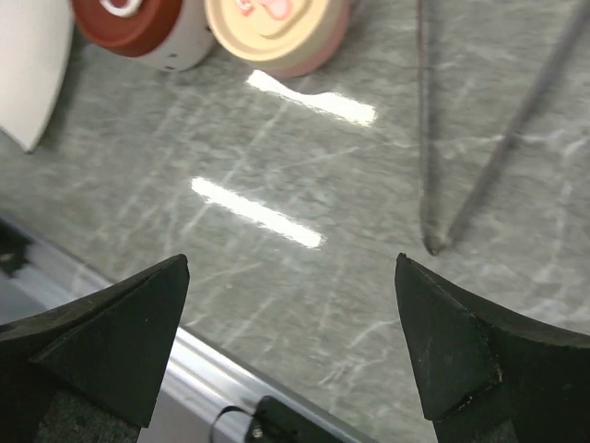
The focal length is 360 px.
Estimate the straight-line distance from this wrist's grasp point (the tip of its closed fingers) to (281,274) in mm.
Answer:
238

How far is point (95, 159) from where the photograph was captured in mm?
462

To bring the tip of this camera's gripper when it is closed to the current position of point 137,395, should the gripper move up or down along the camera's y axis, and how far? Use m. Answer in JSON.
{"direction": "down", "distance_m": 0.034}

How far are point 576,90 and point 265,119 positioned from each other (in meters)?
0.27

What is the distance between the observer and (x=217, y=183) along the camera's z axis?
0.40 meters

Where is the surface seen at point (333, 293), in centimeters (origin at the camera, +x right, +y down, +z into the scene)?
(3.2, 7.5, 36.5)

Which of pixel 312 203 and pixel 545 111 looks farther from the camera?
pixel 312 203

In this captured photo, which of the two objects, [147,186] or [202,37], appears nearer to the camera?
[202,37]

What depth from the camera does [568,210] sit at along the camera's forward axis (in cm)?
28.8

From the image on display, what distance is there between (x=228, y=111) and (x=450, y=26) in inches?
8.91

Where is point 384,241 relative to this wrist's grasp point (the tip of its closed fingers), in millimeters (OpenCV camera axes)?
(84, 2, 193)

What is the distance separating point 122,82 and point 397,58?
32.4 centimetres

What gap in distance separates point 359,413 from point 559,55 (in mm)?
367

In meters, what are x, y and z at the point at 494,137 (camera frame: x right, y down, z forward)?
(0.162, -0.069, 0.302)

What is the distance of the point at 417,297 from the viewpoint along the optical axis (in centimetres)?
11.9

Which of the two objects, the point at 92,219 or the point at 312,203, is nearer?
the point at 312,203

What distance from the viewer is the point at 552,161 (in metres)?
0.29

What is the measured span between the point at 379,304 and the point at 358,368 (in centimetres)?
7.2

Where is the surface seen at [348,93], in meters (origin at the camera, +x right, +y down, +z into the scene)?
(0.044, -0.118, 0.341)

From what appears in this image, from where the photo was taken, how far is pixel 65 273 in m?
0.50

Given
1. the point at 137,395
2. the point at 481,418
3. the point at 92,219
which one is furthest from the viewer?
the point at 92,219

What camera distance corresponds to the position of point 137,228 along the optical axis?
447 mm

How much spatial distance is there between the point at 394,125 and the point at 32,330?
0.31 metres

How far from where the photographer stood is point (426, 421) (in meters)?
0.34

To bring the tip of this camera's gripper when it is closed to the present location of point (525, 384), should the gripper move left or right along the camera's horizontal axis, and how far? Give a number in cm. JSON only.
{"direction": "right", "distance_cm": 4.4}

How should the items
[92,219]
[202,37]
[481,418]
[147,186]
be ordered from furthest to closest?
[92,219] → [147,186] → [202,37] → [481,418]

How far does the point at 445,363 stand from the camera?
0.315 feet
